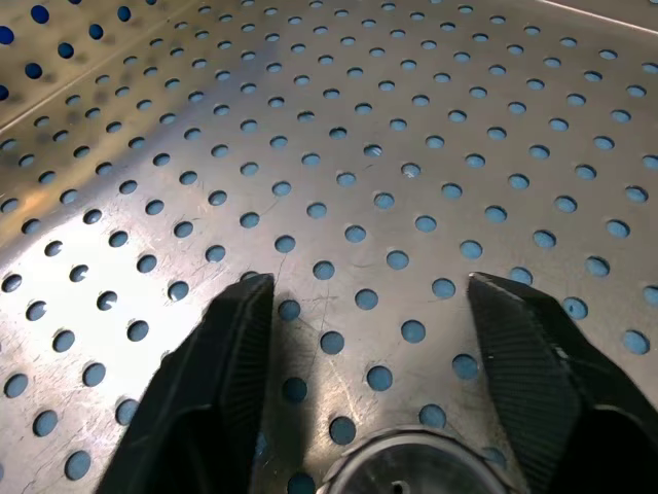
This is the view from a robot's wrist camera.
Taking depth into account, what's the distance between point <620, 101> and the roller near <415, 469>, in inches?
about 5.3 in
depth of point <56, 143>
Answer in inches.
about 5.9 in
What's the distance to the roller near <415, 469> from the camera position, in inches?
about 3.1 in
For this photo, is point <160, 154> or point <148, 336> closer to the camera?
point <148, 336>
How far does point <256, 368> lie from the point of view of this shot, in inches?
about 3.2 in
